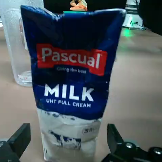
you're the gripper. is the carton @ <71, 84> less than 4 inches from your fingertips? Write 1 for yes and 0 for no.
1
